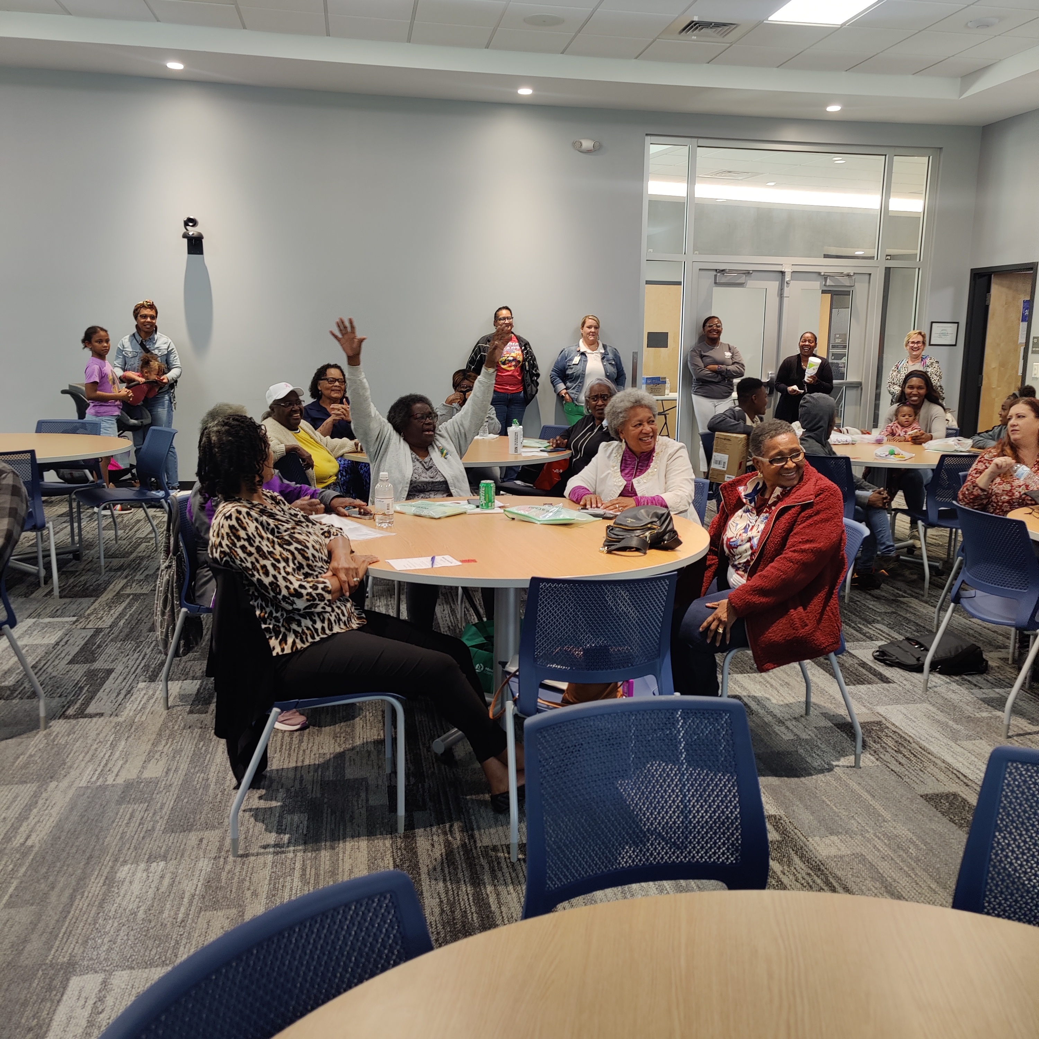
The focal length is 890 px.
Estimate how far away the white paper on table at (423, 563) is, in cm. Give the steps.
Edge pixels: (390, 565), (457, 559)
Real span ≈ 22.8 cm
Span in the image = √((457 − 390)² + (565 − 559)²) = 67 px
Distance from the camera = focal length × real span / span in the image = 890 × 22.8 / 67 = 302.9 cm
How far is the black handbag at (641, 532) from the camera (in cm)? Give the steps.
Edge pixels: (602, 550), (680, 539)
Real span ≈ 28.6 cm
Span in the image = √((680 − 602)² + (550 − 539)²) = 79 px
Distance from the camera = focal length × real span / span in the image = 890 × 28.6 / 79 = 322.2 cm
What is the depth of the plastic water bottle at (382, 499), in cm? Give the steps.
Edge pixels: (383, 470), (384, 528)
Real span ≈ 23.8 cm
Span in the image = √((384 − 383)² + (528 − 470)²) = 58 px
Distance from the camera = focal length × real span / span in the image = 890 × 23.8 / 58 = 365.2 cm
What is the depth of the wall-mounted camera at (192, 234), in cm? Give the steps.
Edge pixels: (188, 216), (198, 255)
Real span ≈ 39.0 cm
Span in the image = √((198 − 188)² + (255 − 216)²) = 40 px
Distance from the camera = focal length × real span / span in the image = 890 × 39.0 / 40 = 867.8 cm
